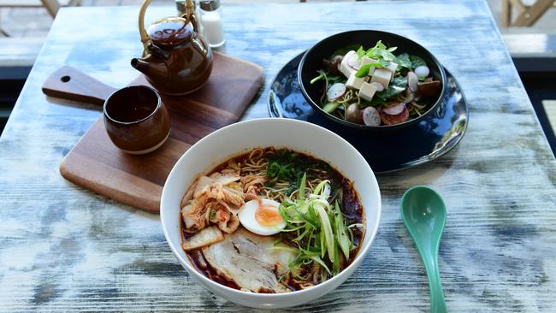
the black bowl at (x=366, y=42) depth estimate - 0.794 m
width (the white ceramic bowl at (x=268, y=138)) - 0.223 m
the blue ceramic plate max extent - 0.221 m
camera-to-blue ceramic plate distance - 0.716 m
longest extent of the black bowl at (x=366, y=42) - 0.179 m
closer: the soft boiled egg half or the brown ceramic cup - the soft boiled egg half
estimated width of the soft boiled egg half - 0.047 m
